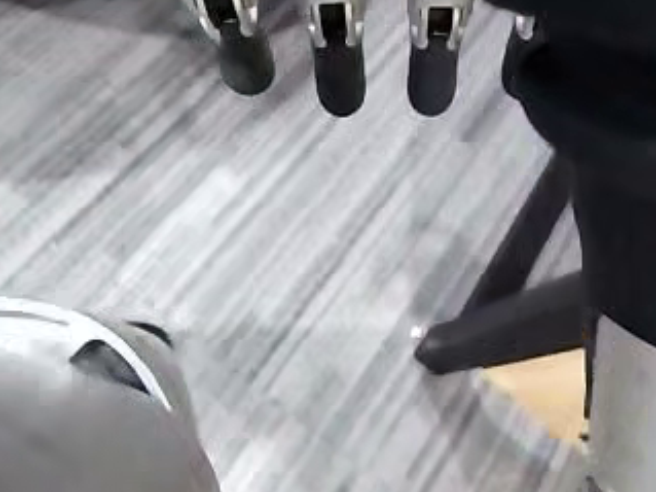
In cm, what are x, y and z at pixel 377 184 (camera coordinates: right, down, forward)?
(5.8, -7.0, 71.3)

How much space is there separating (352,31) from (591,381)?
112 mm

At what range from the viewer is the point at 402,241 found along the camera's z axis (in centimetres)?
69.7

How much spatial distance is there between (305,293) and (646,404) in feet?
1.880

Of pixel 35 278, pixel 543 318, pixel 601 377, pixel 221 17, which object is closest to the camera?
pixel 601 377

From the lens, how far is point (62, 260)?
61.3 cm

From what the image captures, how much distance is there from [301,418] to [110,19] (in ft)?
1.533

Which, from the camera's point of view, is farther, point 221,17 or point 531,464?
point 531,464

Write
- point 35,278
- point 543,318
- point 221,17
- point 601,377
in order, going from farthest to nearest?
point 35,278 > point 543,318 > point 221,17 > point 601,377

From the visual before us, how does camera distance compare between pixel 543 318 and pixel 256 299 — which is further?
pixel 256 299

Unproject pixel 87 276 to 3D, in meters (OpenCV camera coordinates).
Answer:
(-0.221, 0.030, 0.613)

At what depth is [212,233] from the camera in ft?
2.140

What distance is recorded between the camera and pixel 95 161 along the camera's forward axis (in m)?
0.651

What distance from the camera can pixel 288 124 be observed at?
2.339 ft

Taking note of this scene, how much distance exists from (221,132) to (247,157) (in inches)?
1.52

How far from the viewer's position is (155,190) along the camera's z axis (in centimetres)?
65.5

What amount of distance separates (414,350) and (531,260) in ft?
0.609

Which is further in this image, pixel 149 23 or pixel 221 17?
pixel 149 23

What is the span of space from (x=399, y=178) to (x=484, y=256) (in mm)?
135

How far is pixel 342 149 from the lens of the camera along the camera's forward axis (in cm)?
71.9

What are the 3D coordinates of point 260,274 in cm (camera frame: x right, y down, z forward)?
(-6.7, 3.0, 65.0)

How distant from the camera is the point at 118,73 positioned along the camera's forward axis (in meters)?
0.687

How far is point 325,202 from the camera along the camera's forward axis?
27.26 inches
